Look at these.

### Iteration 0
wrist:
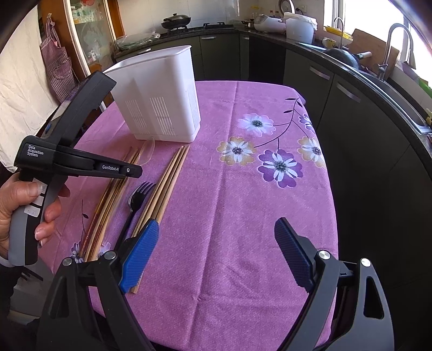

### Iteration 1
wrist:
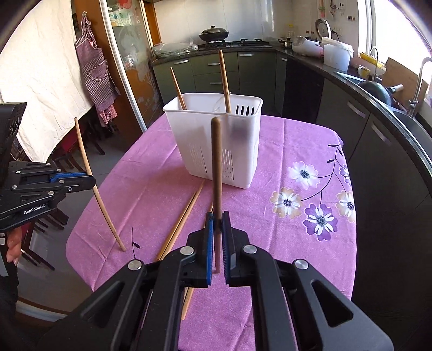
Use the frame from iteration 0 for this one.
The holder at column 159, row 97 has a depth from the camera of 21 cm.
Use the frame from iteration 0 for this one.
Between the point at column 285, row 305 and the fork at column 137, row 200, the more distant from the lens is the fork at column 137, row 200.
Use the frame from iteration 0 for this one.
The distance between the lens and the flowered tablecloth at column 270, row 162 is 25 cm.
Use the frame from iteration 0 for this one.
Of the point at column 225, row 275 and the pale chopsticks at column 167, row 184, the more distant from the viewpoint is the pale chopsticks at column 167, row 184.
